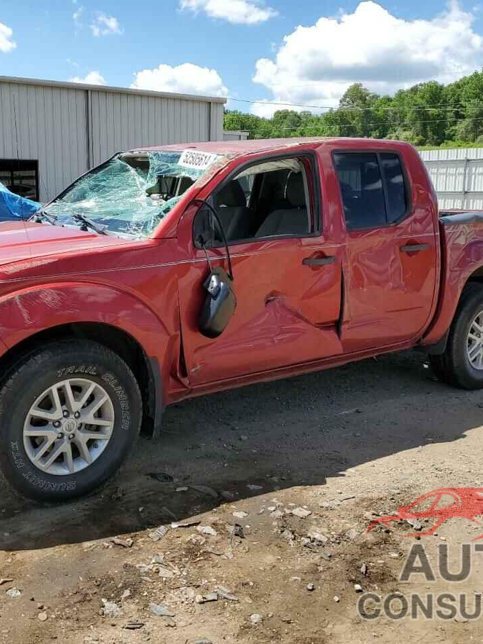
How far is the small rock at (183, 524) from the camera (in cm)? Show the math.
Opposite edges: (170, 525), (199, 523)
Real size ~ 14.8 cm
Apparent size = sqrt((199 - 170)**2 + (525 - 523)**2) = 29 px
Focal length ~ 690 px
Distance = focal length * real size / apparent size = 690 * 14.8 / 29 = 352.1 cm
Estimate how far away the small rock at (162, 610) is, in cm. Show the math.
Opposite edges: (149, 609), (173, 612)
Real size ~ 9.6 cm
Apparent size = sqrt((173 - 149)**2 + (612 - 609)**2) = 24 px
Distance = focal length * real size / apparent size = 690 * 9.6 / 24 = 276.0 cm
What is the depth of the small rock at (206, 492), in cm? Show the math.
Opposite edges: (191, 486), (219, 497)
Real size ~ 16.6 cm
Apparent size = sqrt((219 - 191)**2 + (497 - 486)**2) = 30 px
Distance = focal length * real size / apparent size = 690 * 16.6 / 30 = 381.8 cm
